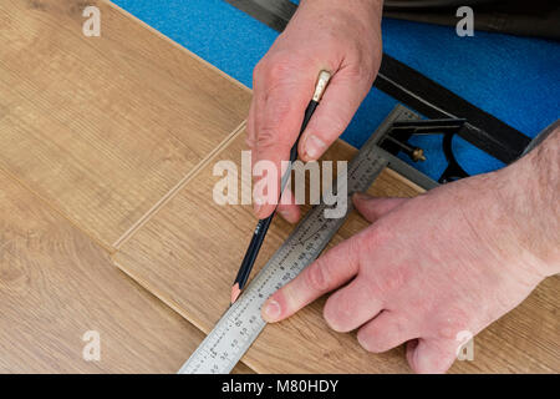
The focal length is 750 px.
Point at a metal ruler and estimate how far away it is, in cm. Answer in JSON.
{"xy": [286, 263], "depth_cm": 59.0}
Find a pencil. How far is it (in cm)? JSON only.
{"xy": [284, 181], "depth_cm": 59.3}
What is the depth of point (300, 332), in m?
0.56
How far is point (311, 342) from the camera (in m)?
0.56
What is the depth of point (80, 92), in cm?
66.1
